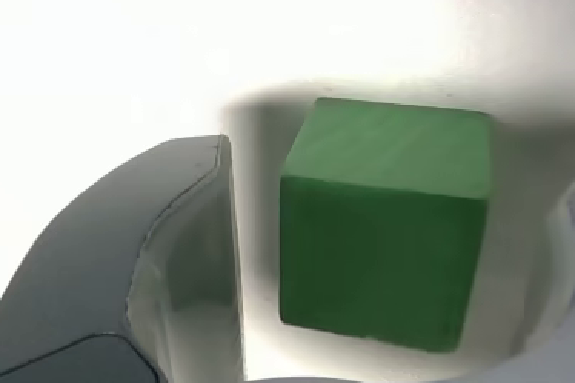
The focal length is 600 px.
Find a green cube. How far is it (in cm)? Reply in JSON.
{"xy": [383, 219], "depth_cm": 11.5}
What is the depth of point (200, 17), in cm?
14.9
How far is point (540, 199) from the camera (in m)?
0.14
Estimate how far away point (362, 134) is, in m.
0.13
